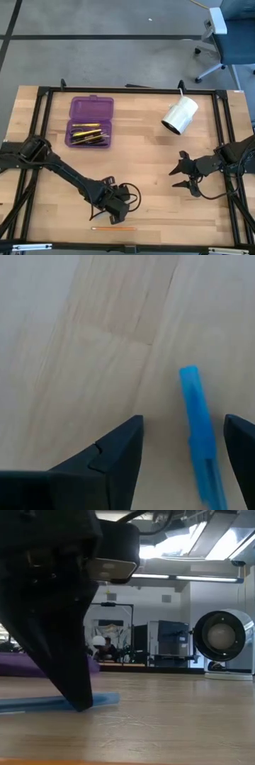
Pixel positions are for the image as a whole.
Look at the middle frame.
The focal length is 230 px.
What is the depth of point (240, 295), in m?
0.12
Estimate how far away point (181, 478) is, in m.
0.11
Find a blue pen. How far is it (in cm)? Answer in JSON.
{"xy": [197, 421], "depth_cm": 10.9}
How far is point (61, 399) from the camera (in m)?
0.11
